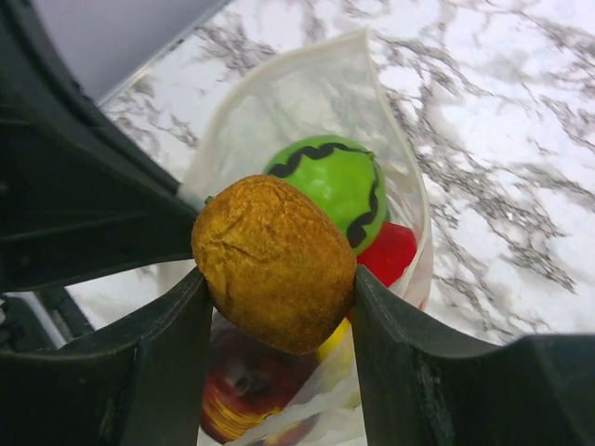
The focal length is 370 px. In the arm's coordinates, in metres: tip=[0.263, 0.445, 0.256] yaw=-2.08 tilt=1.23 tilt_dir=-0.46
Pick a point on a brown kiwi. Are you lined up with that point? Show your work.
Brown kiwi: pixel (277, 265)
Where the gripper would land if it went straight down: (285, 273)
Gap right in the picture ≈ 0.002 m
Gap up in the picture ≈ -0.004 m
Picture right, in the arm's axes = (cos(yaw), sin(yaw)) = (cos(-2.08), sin(-2.08)) = (-0.487, -0.873)
Picture up, in the arm's axes = (-sin(yaw), cos(yaw)) = (0.873, -0.487)
Move = gap right * picture right + gap up * picture up = 0.002 * (-0.487, -0.873) + (-0.004) * (0.873, -0.487) = (-0.004, 0.000) m
Goal = tip + move = (0.263, 0.445) + (-0.004, 0.000) = (0.259, 0.445) m
Distance to move = sqrt((-0.004)^2 + 0.000^2) = 0.004 m
Lined up (within 0.02 m)? 0.004 < 0.02, so yes
